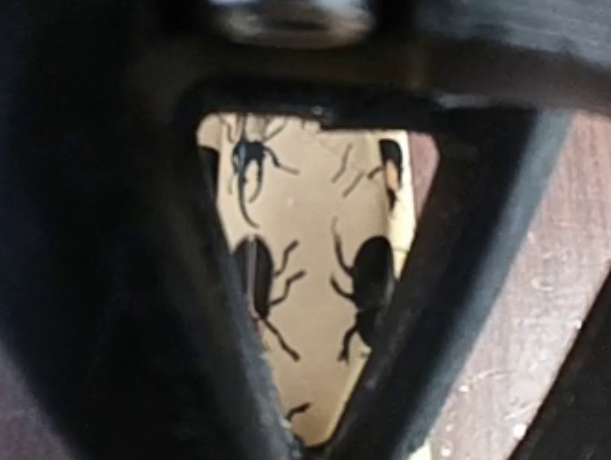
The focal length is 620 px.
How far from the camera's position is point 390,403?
80 mm

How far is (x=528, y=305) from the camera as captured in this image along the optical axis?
0.123m

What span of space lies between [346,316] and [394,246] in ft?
0.053

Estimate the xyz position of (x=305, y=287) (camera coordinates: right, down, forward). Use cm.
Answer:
(0.0, 1.0, 11.4)

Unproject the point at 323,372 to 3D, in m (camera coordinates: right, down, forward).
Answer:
(0.003, 0.025, 0.107)

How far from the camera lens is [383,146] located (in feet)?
0.404

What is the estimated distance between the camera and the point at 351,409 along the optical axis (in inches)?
3.30

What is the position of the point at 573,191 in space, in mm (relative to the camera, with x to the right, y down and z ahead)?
(63, -9, 136)

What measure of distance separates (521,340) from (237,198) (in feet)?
0.210

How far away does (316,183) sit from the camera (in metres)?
0.122

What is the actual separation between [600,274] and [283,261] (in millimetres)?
70

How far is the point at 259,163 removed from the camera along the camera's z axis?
4.95 inches

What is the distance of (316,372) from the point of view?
4.21 inches

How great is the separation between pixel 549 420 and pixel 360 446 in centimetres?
4.3

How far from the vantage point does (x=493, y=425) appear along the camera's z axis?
110mm

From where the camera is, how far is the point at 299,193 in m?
0.121
